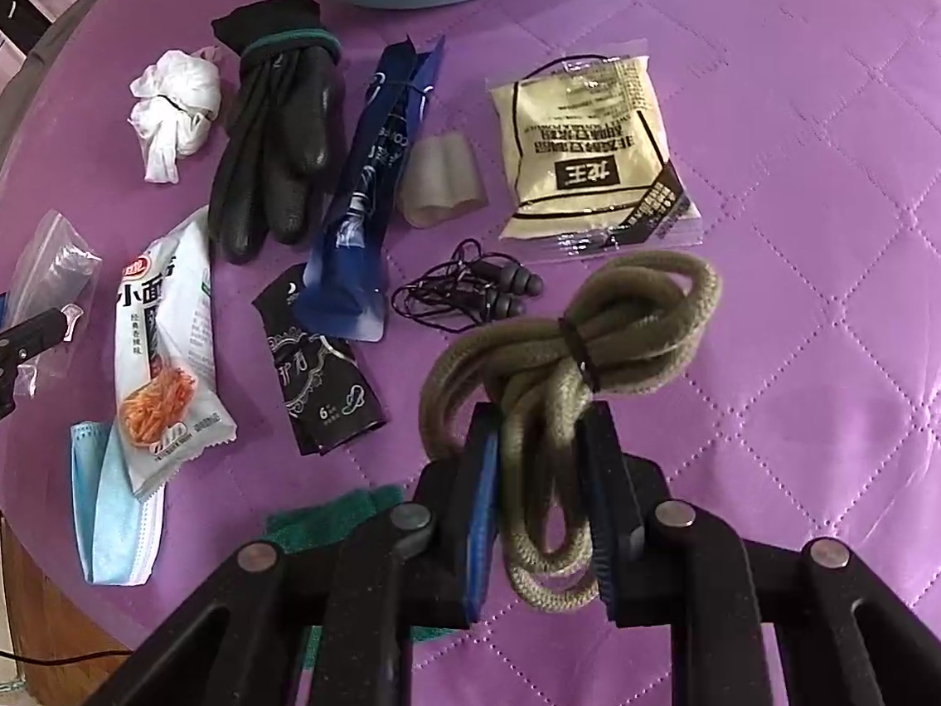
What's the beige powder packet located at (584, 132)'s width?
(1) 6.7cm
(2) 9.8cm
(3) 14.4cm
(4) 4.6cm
1
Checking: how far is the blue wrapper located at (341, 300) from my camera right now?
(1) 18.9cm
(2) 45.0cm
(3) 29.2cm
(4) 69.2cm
1
